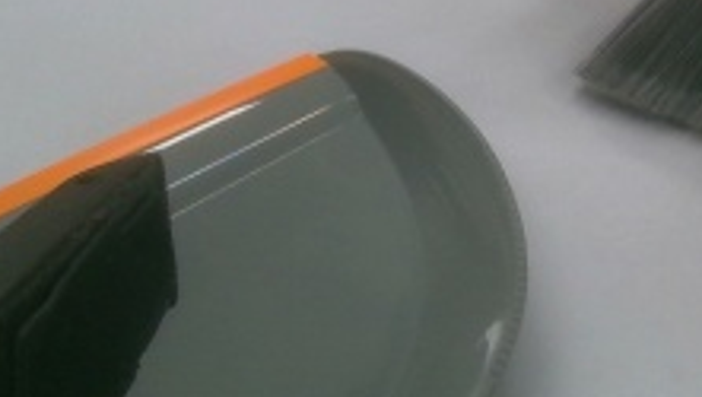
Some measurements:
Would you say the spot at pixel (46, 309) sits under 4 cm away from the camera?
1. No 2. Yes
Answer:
1.
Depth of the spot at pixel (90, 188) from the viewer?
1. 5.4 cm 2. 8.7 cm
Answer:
2.
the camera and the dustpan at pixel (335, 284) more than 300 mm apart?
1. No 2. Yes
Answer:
1.
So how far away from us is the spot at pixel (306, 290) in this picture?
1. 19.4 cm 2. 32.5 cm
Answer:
1.
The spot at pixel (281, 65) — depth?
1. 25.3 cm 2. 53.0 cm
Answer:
1.
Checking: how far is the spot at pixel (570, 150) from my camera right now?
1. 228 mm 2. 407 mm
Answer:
1.
